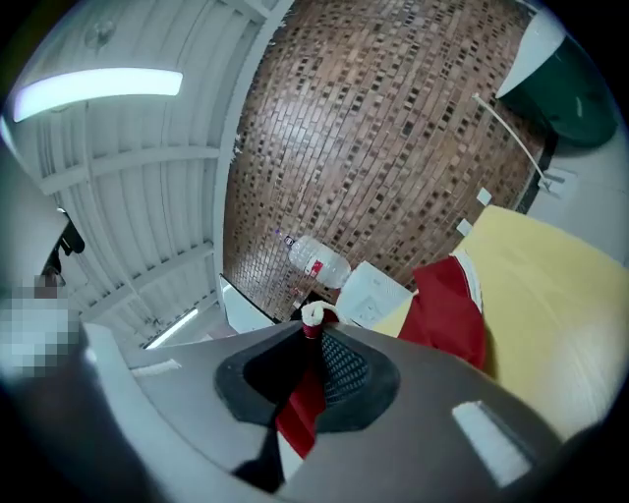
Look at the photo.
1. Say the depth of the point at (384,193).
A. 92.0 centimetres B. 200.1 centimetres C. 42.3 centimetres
A
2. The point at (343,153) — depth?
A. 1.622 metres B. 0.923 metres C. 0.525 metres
B
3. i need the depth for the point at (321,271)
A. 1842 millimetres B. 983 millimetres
B
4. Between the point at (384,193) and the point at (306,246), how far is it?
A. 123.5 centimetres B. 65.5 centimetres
B
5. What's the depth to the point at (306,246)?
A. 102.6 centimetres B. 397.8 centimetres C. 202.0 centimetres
A
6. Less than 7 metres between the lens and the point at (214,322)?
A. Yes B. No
A
